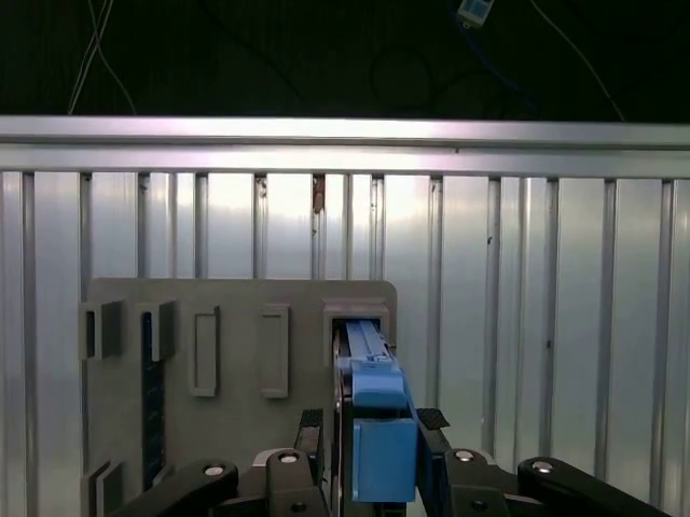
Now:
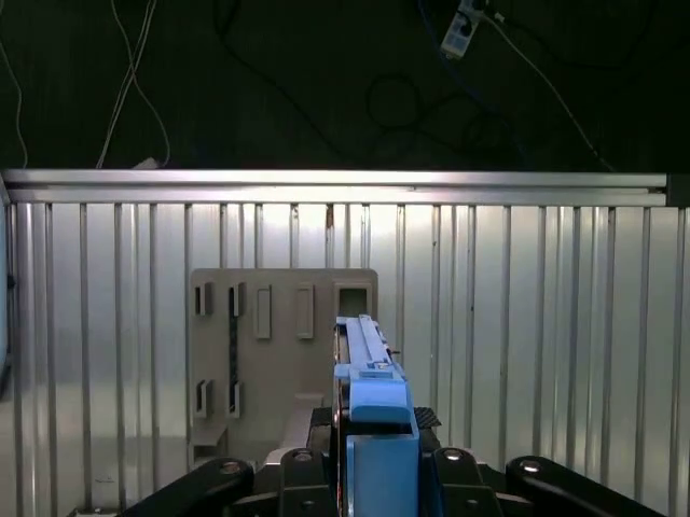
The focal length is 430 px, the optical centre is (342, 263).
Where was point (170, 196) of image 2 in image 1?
[57, 160]
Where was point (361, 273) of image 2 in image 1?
[370, 288]
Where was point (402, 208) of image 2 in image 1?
[438, 181]
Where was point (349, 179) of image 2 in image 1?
[351, 132]
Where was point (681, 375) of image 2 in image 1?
out of view
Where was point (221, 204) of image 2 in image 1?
[140, 172]
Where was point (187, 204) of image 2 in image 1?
[83, 172]
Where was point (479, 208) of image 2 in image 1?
[563, 182]
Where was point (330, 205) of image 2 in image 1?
[319, 175]
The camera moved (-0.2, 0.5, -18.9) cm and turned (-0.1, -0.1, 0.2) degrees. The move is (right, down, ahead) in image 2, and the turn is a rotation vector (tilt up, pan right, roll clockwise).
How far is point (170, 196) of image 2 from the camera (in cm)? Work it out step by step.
In image 1: (57, 160)
Lens distortion: small
Corrected for the turn = (57, 160) rotated by (0.1, 0.1, -0.2) degrees = (58, 160)
Parallax in x = 58 − 170 = -112 px
Pixels from centre = 58 − 342 = -284 px
Depth = (focal length × move right − pixels from centre × move ahead) ÷ parallax = (430 × (-0.2) − (-284) × (-18.9)) ÷ (-112) = (-86 − 5367.6) ÷ (-112) = -5453.6 ÷ (-112) = 48.7 cm
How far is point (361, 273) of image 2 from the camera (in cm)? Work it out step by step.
In image 1: (370, 288)
Lens distortion: small
Corrected for the turn = (370, 288) rotated by (0.1, 0.1, -0.2) degrees = (371, 287)
Parallax in y = 287 − 273 = 14 px
Pixels from centre = 287 − 263 = 24 px
Depth = (focal length × move down − pixels from centre × move ahead) ÷ parallax = (430 × 0.5 − 24 × (-18.9)) ÷ 14 = (215 − (-453.6)) ÷ 14 = 668.6 ÷ 14 = 47.8 cm
